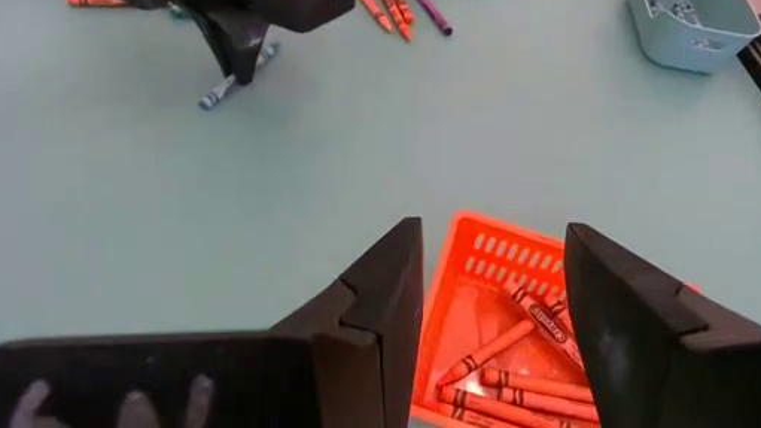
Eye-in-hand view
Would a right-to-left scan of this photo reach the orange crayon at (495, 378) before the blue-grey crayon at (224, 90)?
yes
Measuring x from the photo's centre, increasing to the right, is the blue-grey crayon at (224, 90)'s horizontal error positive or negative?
negative
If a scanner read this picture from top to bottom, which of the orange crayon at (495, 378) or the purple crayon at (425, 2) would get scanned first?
the purple crayon
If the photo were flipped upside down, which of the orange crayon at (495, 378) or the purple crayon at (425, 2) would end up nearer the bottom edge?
the purple crayon
